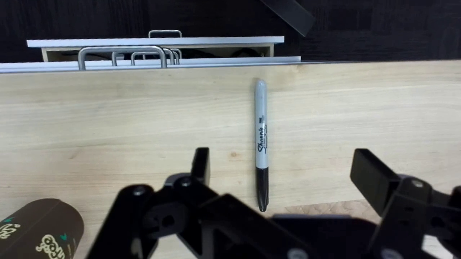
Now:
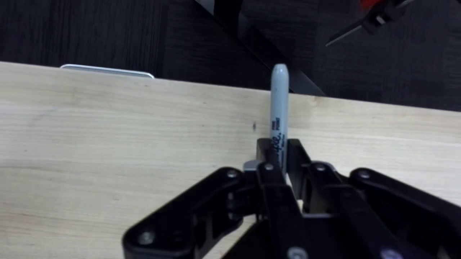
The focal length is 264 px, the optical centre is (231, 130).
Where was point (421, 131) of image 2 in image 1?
[378, 81]
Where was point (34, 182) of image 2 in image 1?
[105, 153]
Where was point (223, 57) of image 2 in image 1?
out of view
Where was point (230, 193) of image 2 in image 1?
on the gripper
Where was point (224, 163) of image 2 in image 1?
[233, 124]
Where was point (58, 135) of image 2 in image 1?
[114, 120]
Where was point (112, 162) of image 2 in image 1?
[155, 133]
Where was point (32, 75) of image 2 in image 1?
[84, 79]
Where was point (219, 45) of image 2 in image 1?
out of view
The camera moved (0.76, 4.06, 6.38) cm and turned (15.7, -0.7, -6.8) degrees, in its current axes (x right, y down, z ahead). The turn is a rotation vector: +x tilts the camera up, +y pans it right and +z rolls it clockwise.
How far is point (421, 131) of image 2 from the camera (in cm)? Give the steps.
In image 1: (378, 81)
Lens distortion: small
Without the rotation = (378, 81) rotated by (-15.7, 0.7, 6.8) degrees = (382, 172)
Disparity in y = 172 − 131 = 41 px
Pixels from centre = 172 − 130 = 42 px
Depth = (focal length × move down − pixels from centre × move ahead) / disparity = (264 × 4.06 − 42 × 6.38) / 41 = (1071.84 − 267.96) / 41 = 803.88 / 41 = 19.6 cm
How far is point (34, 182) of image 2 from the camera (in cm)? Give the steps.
In image 1: (105, 153)
Lens distortion: small
Without the rotation = (105, 153) rotated by (-15.7, 0.7, 6.8) degrees = (96, 213)
Disparity in x = 96 − 34 = 62 px
Pixels from centre = 96 − 231 = -135 px
Depth = (focal length × move right − pixels from centre × move ahead) / disparity = (264 × 0.76 − (-135) × 6.38) / 62 = (200.64 − (-861.3)) / 62 = 1061.94 / 62 = 17.1 cm
